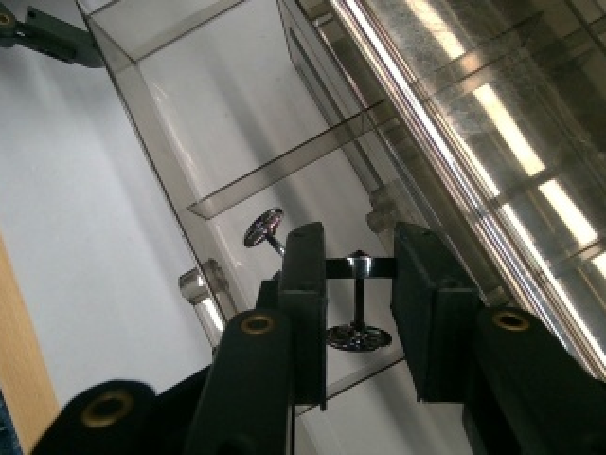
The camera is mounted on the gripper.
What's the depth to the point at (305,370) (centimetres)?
Maybe 7.8 centimetres.

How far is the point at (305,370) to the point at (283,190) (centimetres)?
Straight line: 15.1 centimetres.

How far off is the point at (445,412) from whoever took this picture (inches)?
I'd estimate 7.6 inches.

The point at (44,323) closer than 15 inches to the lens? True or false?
true

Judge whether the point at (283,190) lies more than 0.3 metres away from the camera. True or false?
false

